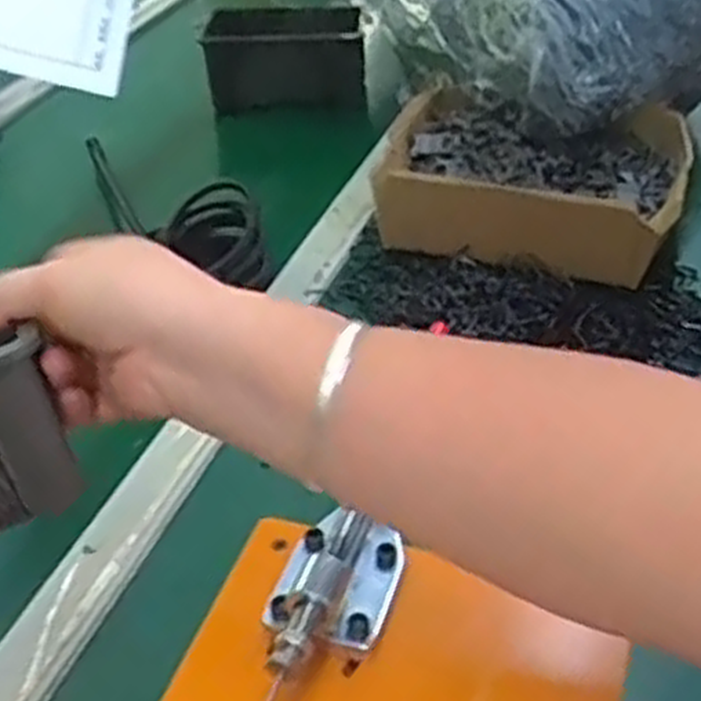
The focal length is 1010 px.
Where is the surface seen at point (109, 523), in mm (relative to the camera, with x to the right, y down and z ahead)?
(-137, 99, 585)

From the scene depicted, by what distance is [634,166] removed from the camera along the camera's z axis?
817mm

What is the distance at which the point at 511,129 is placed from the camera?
2.723ft

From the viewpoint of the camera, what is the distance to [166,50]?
3.256ft

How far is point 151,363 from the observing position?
381 mm

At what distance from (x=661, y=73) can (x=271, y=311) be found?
1.868ft

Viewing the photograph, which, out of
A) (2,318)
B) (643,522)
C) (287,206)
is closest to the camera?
(643,522)

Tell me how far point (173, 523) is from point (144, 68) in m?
0.58

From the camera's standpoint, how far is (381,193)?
0.77m

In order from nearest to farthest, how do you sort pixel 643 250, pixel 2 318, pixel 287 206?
pixel 2 318, pixel 643 250, pixel 287 206

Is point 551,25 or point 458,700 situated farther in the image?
point 551,25

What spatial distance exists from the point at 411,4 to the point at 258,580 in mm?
594

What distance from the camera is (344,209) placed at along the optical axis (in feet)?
2.77

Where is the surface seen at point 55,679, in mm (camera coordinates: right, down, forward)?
(-144, 161, 501)

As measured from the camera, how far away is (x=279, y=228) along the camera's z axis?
1066 mm

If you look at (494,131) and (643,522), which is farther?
(494,131)

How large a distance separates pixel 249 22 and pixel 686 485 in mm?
800

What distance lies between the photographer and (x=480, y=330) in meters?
0.66

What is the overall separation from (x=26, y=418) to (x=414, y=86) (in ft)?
2.12

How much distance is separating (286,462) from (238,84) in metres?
0.71

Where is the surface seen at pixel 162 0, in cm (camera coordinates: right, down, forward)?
(-23.5, -43.8, 127.6)

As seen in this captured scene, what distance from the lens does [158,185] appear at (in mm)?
1017

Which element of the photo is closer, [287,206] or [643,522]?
[643,522]
